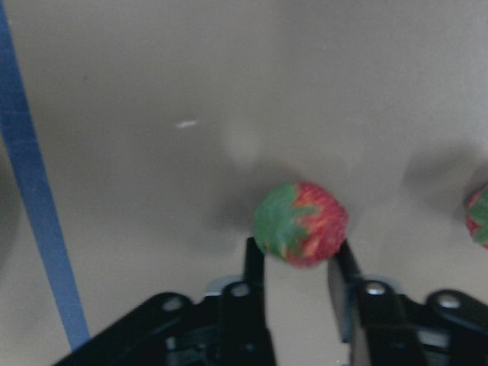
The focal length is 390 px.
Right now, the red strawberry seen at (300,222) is 0.041 m from the gripper tips.
